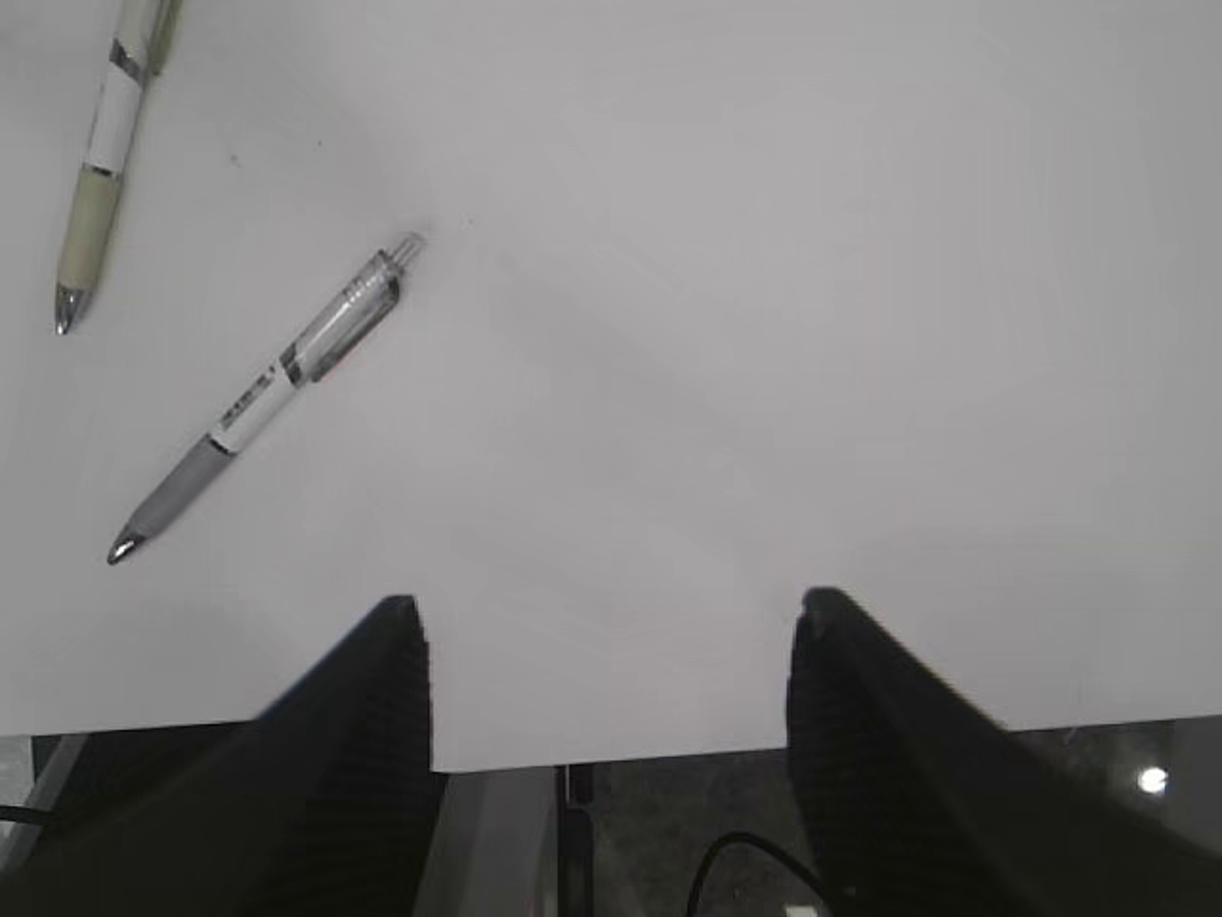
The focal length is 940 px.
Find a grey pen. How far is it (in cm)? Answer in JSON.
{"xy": [371, 295], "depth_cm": 31.2}
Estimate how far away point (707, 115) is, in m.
0.321
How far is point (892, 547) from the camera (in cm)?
33.8
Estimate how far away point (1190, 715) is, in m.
0.351
